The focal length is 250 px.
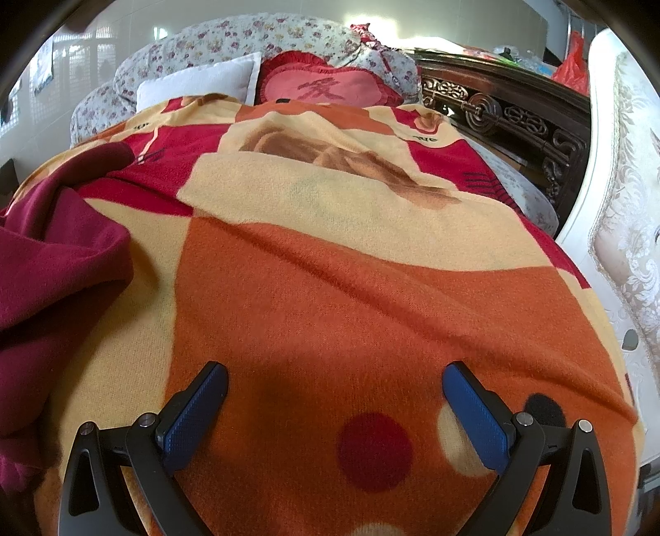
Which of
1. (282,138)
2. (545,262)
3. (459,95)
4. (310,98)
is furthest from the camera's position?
(459,95)

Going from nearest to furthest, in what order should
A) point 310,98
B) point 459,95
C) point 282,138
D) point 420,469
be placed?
point 420,469, point 282,138, point 310,98, point 459,95

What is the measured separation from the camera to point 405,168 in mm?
256

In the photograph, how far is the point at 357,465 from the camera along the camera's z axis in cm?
7.6

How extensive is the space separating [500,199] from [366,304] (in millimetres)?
283

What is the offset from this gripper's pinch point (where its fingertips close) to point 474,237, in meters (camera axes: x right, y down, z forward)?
(0.093, -0.073, 0.017)

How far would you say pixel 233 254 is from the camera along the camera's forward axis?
4.53 inches

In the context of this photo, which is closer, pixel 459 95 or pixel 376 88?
pixel 376 88

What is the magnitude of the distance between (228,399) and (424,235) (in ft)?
0.432

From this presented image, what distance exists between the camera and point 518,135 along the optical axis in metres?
0.515

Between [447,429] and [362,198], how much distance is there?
13.3 cm

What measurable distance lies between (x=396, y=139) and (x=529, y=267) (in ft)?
0.848

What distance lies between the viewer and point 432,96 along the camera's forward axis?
79.8 centimetres

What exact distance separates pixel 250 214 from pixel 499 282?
143 mm

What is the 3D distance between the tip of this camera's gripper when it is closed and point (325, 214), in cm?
7.9

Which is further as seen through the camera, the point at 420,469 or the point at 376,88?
the point at 376,88

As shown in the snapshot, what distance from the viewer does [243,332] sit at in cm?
9.9

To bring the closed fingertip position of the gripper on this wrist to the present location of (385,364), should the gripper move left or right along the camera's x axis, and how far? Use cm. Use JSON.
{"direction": "right", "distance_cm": 2.0}

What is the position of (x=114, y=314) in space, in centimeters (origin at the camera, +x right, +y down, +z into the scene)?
(-10.2, 1.0, 8.7)

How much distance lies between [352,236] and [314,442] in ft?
0.313

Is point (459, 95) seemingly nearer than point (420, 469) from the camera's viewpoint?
No

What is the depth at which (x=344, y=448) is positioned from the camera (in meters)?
0.079

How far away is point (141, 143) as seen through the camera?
0.245 metres

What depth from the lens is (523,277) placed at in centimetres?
12.7

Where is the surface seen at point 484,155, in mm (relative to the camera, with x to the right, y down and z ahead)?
(366, -329, 464)

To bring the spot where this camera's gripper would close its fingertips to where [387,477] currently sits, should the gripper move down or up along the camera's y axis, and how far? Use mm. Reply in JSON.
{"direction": "down", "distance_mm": 30}

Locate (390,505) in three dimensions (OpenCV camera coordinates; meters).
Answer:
(0.021, 0.076, 0.066)
